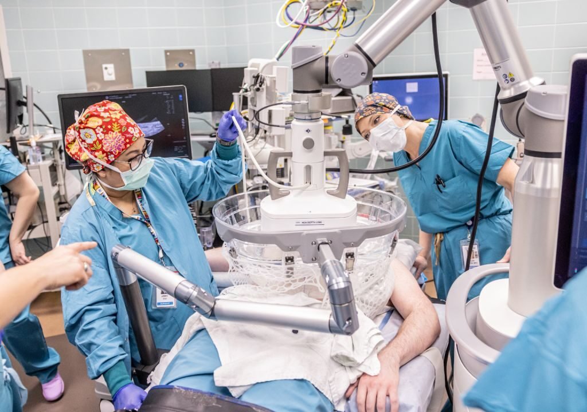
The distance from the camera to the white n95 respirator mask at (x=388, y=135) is 2.82 meters.
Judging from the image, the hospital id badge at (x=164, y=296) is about 0.13 meters long.
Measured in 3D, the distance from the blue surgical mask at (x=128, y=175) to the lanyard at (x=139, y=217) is 0.14 meters.
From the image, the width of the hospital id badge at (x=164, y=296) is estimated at 0.07 meters.
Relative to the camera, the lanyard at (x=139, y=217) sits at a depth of 2.47 meters.
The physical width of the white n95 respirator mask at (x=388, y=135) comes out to 0.12 meters.
